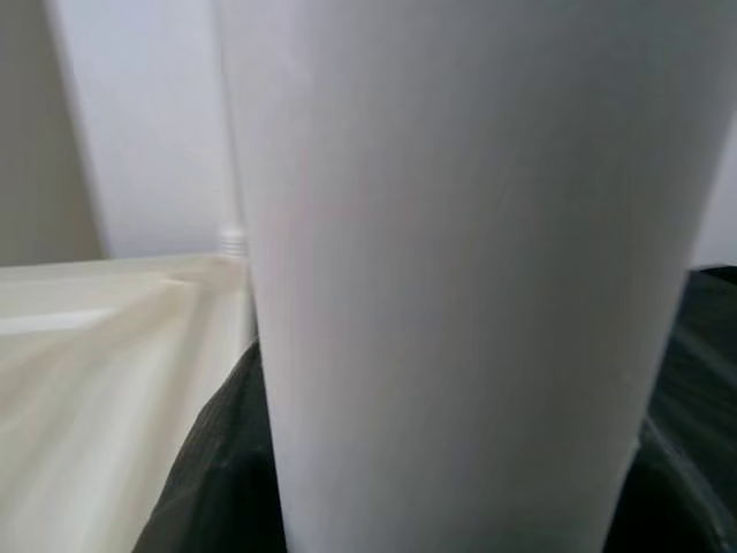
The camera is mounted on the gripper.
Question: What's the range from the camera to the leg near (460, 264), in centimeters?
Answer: The camera is separated from the leg near (460, 264) by 4.6cm.

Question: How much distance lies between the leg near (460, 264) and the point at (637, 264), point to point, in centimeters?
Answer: The distance separating the leg near (460, 264) and the point at (637, 264) is roughly 2.0cm.

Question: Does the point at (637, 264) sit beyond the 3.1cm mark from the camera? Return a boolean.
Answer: True

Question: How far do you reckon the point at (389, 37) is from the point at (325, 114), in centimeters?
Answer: Measured in 3D, the distance from the point at (389, 37) to the point at (325, 114) is 0.9cm.

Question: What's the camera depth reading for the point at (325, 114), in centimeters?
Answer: In camera coordinates, the point at (325, 114) has a depth of 4.4cm.

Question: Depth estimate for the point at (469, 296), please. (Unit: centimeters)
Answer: From the lens, the point at (469, 296) is about 4.7cm away.

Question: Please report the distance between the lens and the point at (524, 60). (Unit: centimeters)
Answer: In camera coordinates, the point at (524, 60) has a depth of 3.9cm.

